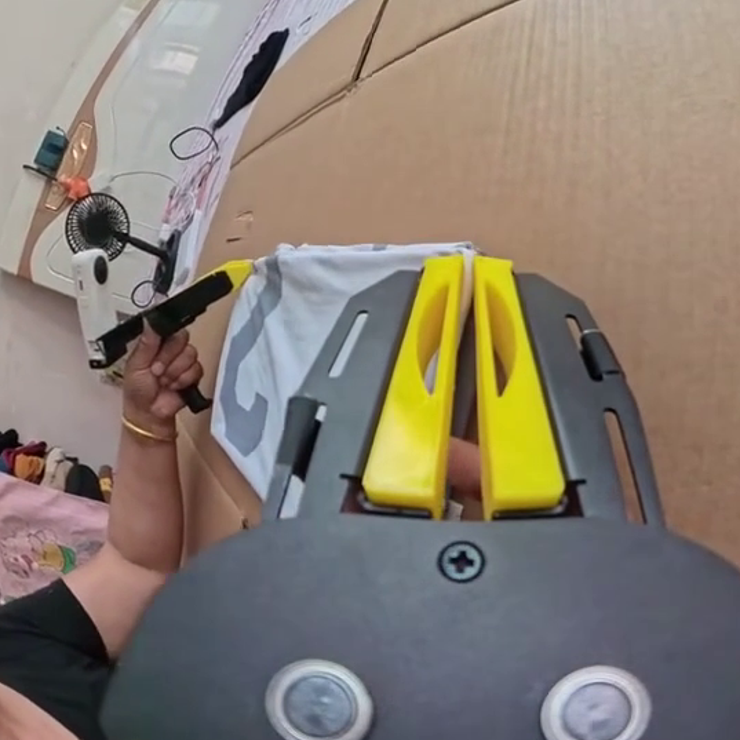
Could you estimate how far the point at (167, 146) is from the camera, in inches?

Around 51.4 in

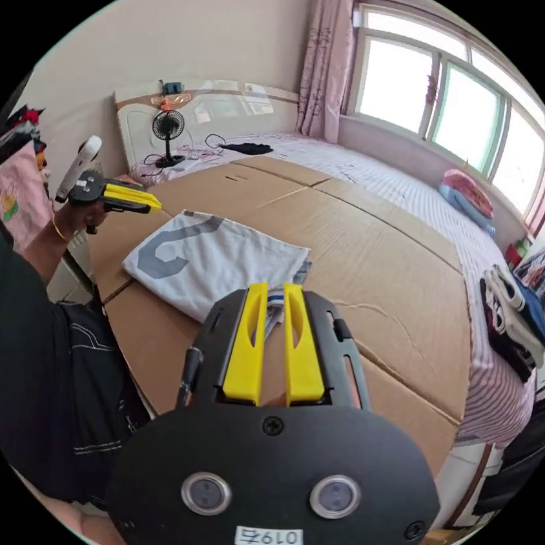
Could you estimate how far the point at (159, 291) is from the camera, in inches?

Around 12.4 in

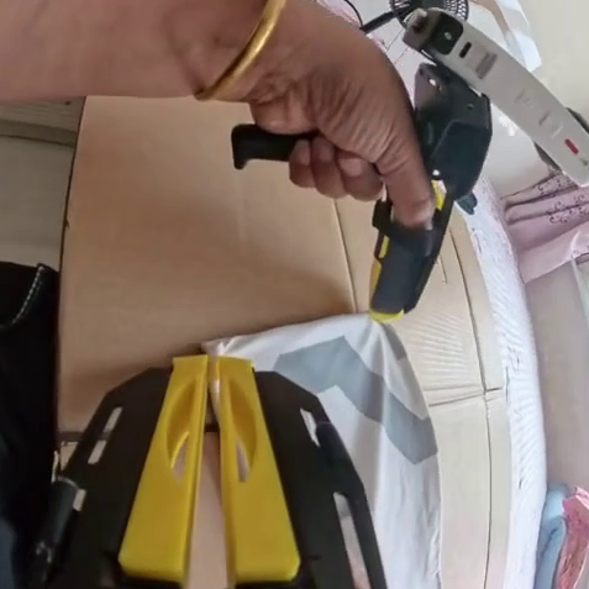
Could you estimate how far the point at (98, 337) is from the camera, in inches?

Around 7.4 in

